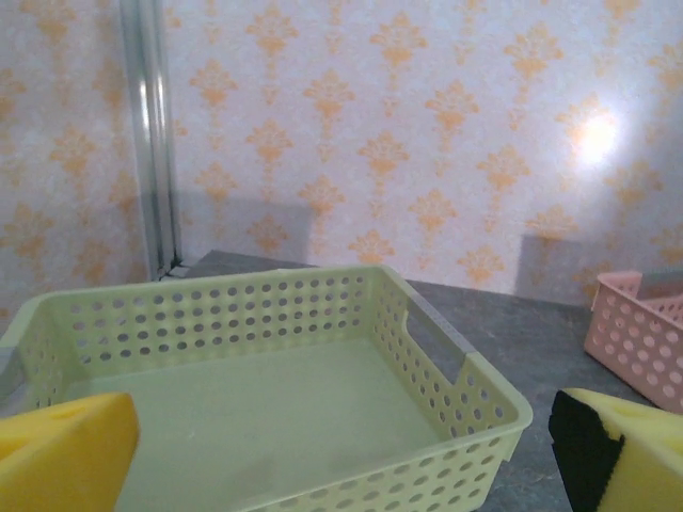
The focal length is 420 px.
Tell me the distance between the camera and the surface at (610, 238). Tell me briefly. The surface at (610, 238) sits 498 mm from the camera.
Tell me the distance between the camera and the surface at (387, 475). Tell me briefly. The surface at (387, 475) sits 205 mm from the camera.
Tell me the distance between the camera and the surface at (385, 143). Tell me briefly. The surface at (385, 143) sits 501 mm from the camera.
Tell me the distance between the camera and the surface at (533, 125). Tell me briefly. The surface at (533, 125) sits 466 mm from the camera.
Tell me the distance between the camera and the surface at (206, 408). Tell me briefly. The surface at (206, 408) sits 330 mm from the camera.
